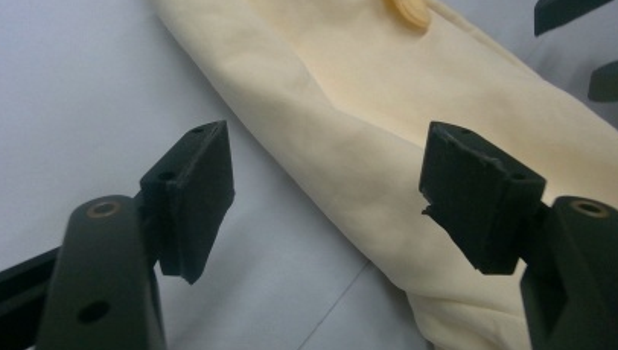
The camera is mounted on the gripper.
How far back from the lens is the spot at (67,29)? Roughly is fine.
Somewhere near 0.17 m.
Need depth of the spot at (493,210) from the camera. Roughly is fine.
Around 0.08 m.
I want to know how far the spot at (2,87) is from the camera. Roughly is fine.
I'd estimate 0.14 m.
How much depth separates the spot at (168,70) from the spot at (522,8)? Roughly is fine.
The gap is 0.12 m.
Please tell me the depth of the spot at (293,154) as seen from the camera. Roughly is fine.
0.13 m from the camera.
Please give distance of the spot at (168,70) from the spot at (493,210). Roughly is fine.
Around 0.16 m, point to point.
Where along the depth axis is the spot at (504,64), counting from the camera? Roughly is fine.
Somewhere near 0.17 m.
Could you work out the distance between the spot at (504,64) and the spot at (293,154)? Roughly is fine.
Estimated: 0.12 m.
